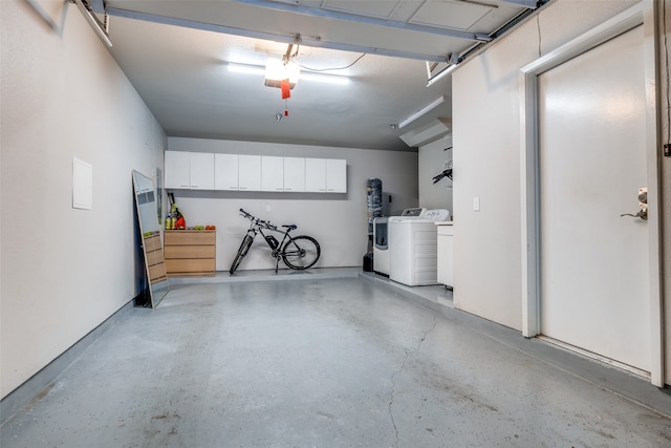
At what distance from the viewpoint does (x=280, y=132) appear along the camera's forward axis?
571cm

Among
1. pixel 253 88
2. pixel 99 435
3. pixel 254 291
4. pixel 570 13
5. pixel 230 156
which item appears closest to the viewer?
pixel 99 435

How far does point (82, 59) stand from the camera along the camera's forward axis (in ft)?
7.96

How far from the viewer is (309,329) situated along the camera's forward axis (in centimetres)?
287

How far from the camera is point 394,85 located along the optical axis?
379cm

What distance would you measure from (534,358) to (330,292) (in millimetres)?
2692

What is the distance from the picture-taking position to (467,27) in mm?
2287

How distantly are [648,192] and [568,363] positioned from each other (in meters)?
1.09

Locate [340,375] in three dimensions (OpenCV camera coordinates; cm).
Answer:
(3, 90, 199)

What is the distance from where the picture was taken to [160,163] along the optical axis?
5387mm

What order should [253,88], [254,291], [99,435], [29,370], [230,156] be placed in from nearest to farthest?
[99,435]
[29,370]
[253,88]
[254,291]
[230,156]

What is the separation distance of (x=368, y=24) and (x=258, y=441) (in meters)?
2.48

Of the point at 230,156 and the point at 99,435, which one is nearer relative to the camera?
the point at 99,435

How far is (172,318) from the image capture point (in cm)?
323

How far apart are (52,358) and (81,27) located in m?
2.25

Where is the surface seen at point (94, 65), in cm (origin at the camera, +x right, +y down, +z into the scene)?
(-192, -127, 267)

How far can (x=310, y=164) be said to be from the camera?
6.20 metres

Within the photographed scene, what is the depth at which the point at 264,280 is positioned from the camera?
17.8 ft

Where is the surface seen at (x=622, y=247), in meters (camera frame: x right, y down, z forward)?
(1.57, 0.13, 1.83)

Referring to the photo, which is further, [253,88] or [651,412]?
[253,88]

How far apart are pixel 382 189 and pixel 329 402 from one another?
5.47 m

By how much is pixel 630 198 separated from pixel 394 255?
3098 mm

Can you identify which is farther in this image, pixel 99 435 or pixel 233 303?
pixel 233 303
